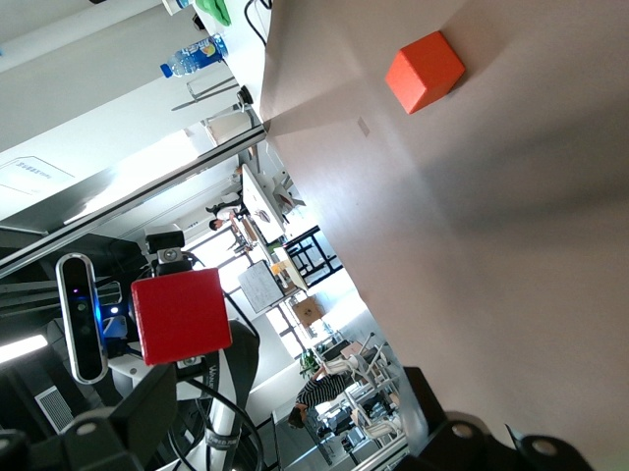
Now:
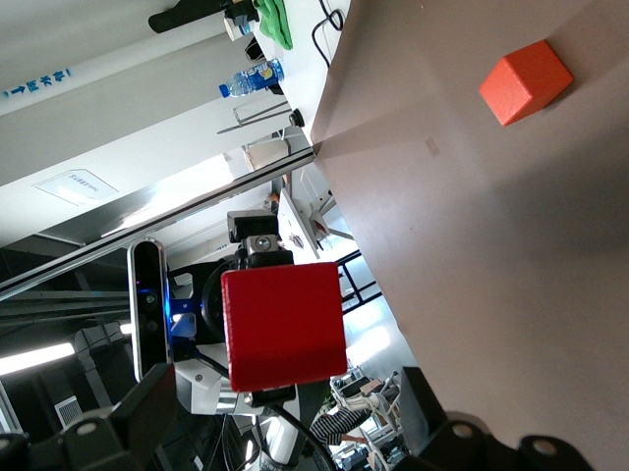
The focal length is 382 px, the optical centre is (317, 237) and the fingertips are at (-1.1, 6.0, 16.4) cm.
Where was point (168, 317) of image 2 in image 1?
[99, 321]
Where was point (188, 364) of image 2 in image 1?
[121, 360]
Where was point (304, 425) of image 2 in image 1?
[233, 401]
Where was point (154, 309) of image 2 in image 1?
[86, 315]
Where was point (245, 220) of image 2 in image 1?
[156, 236]
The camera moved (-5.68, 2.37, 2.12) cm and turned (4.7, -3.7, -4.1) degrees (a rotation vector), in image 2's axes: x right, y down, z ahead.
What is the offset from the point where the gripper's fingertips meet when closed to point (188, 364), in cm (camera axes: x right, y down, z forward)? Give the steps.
In image 1: (121, 360)
Lens distortion: small
Corrected for the turn = (121, 360) rotated by (-4.7, 3.7, 4.1) degrees = (137, 377)
Disparity in x = 137 - 188 = -51 px
Pixels from centre = 137 - 317 = -180 px
Depth = (focal length · move right - pixels from centre · move ahead) / disparity = (382 · (-5.68) - (-180) · 2.12) / (-51) = (-2169.76 - (-381.6)) / (-51) = -1788.16 / (-51) = 35.1 cm
Right of the camera = (x - centre x) · depth / focal length = (188 - 317) · 35.1 / 382 = -11.9 cm
Down from the camera = (y - centre y) · depth / focal length = (364 - 237) · 35.1 / 382 = 11.7 cm
Offset = (right, down, depth) - fingertips = (-11.9, 11.7, 35.1) - (-1.1, 6.0, 16.4) = (-10.8, 5.7, 18.7) cm
Between the fingers? no
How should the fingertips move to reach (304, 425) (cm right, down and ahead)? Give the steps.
In image 1: (233, 401)
Lens distortion: small
Corrected for the turn = (233, 401) rotated by (-4.7, 3.7, 4.1) degrees = (243, 431)
Disparity in x = 243 - 304 = -61 px
Pixels from centre = 243 - 317 = -74 px
Depth = (focal length · move right - pixels from centre · move ahead) / disparity = (382 · (-5.68) - (-74) · 2.12) / (-61) = (-2169.76 - (-156.88)) / (-61) = -2012.88 / (-61) = 33.0 cm
Right of the camera ≈ -1.1 cm
Down from the camera ≈ 16.4 cm
Offset = (right, down, depth) - fingertips = (-1.1, 16.4, 33.0) - (-1.1, 6.0, 16.4) = (0.0, 10.4, 16.6) cm
Between the fingers? no
